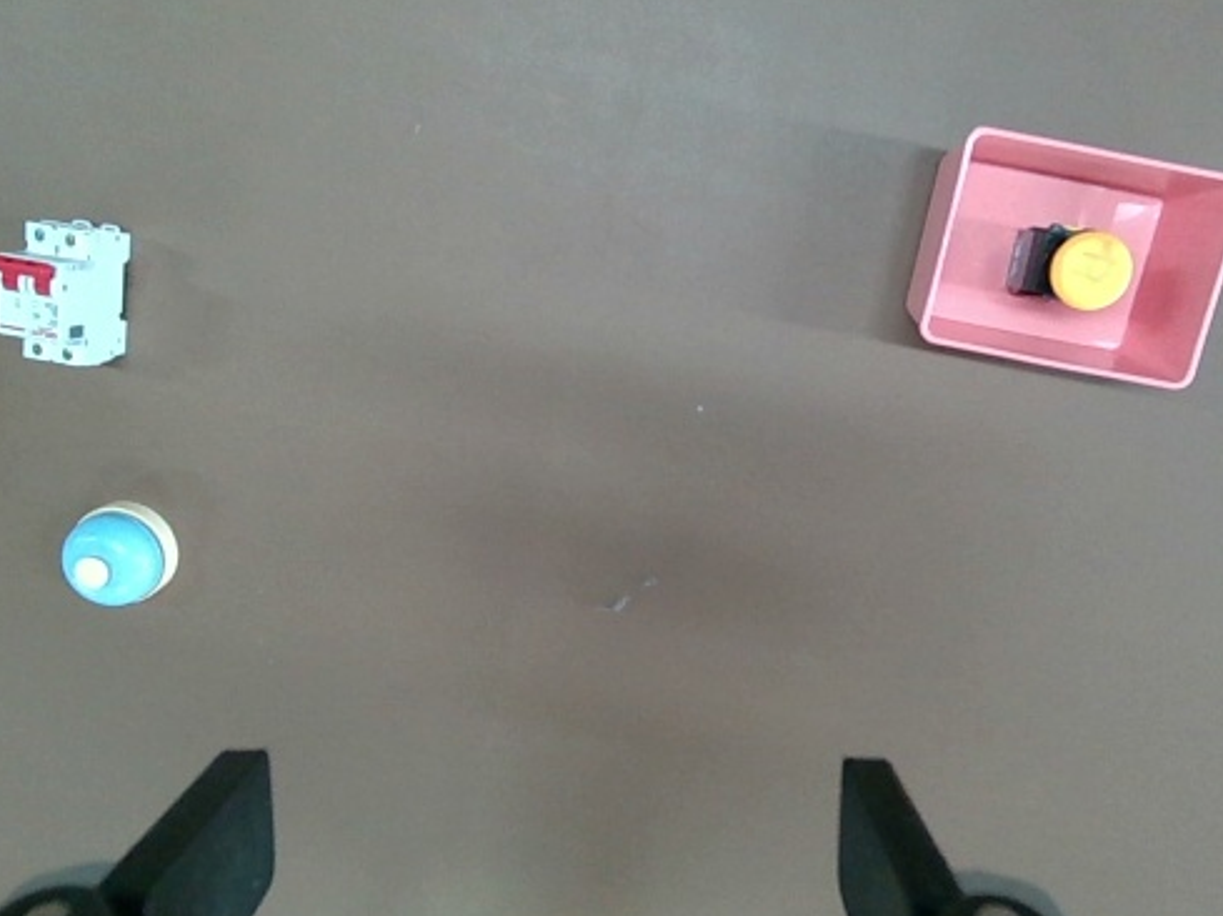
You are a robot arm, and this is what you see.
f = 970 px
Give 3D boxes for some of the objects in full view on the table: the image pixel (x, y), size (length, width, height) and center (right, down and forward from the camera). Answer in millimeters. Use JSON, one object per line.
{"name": "blue and white bottle", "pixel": [121, 554], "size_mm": [57, 53, 42], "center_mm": [-303, 59, 603]}

